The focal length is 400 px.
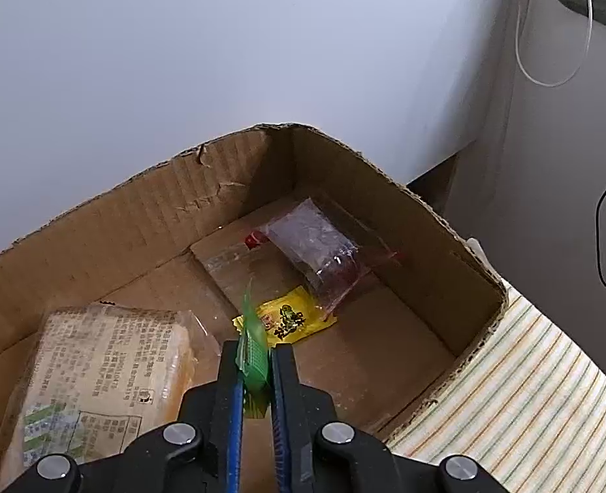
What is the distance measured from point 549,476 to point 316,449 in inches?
6.57

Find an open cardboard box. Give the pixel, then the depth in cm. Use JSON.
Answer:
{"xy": [145, 226], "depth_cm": 21.7}

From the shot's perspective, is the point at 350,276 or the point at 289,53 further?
the point at 289,53

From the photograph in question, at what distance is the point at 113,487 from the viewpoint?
5.6cm

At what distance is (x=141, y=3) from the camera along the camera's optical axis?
0.551 ft

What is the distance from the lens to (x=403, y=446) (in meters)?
0.172

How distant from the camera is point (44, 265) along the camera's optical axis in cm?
18.6

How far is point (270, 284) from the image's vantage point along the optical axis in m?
0.224

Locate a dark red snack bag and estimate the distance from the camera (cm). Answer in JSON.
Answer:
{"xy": [321, 246], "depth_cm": 19.8}

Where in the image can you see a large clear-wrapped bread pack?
[106,370]

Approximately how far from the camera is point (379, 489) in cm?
6.2

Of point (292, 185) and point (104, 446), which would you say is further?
point (292, 185)

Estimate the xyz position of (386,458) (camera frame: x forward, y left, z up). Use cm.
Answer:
(7.1, -1.8, -4.1)

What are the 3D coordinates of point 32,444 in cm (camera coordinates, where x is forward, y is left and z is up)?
(12.8, 11.2, -8.6)

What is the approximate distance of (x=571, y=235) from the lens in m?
0.444

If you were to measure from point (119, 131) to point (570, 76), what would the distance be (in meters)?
0.459

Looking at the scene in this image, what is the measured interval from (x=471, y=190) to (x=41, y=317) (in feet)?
1.918

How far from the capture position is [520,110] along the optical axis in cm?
44.2

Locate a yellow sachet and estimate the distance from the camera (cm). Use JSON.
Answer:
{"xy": [290, 322], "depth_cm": 19.7}

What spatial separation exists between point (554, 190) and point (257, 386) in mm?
492

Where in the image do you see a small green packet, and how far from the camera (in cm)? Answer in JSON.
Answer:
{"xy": [254, 347], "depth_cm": 11.6}

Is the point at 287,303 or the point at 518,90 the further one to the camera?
the point at 518,90
